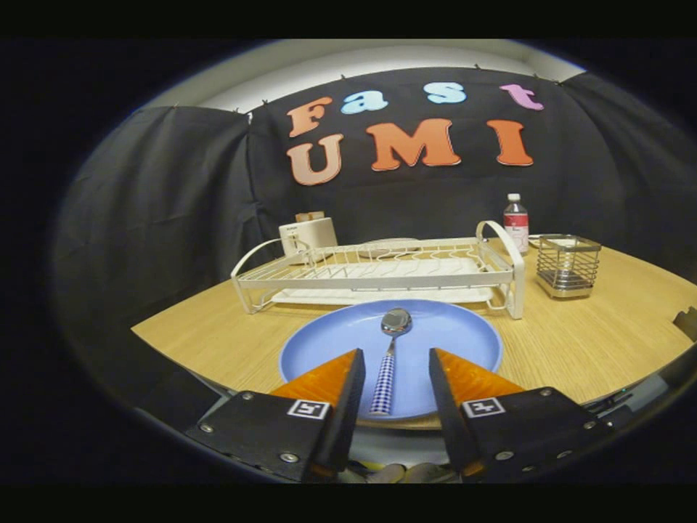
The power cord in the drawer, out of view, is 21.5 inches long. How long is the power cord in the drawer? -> 21.5 inches
please estimate depth for the spoon near 388,356 -> 203mm.
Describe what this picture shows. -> A two-fingered gripper faces a wooden table holding a blue plate with a spoon on it, a white dish rack, a toaster, a bottle and a wire basket, with colorful letters on a black curtain behind.
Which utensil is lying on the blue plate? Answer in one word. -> Spoon
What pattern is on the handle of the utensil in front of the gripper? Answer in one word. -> Checkered
